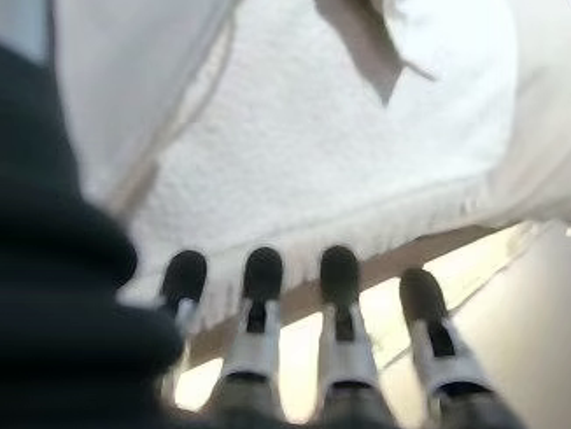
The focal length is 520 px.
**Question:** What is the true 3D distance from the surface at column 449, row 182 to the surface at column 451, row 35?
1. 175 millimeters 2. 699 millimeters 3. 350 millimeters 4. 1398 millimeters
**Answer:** 1.

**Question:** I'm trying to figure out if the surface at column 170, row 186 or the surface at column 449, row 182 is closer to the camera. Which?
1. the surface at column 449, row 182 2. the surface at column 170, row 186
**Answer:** 2.

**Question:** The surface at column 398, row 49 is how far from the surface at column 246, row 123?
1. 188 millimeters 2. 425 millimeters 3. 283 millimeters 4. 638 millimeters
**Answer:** 1.

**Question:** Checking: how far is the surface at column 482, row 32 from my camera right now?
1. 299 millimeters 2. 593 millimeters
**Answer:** 2.

